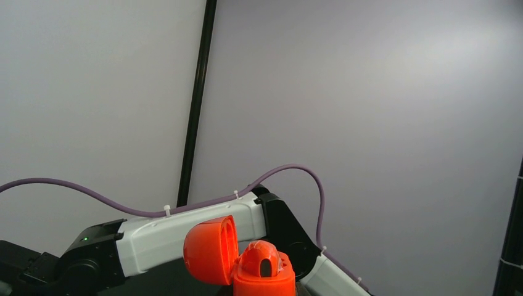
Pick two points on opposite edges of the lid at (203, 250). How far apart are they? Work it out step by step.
True span ≈ 2.0 cm
Edges: (183, 250), (238, 250)
Span in the image = 238 - 183 = 55 px
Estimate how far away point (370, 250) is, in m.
0.80
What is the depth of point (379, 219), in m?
0.79
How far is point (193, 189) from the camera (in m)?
1.10
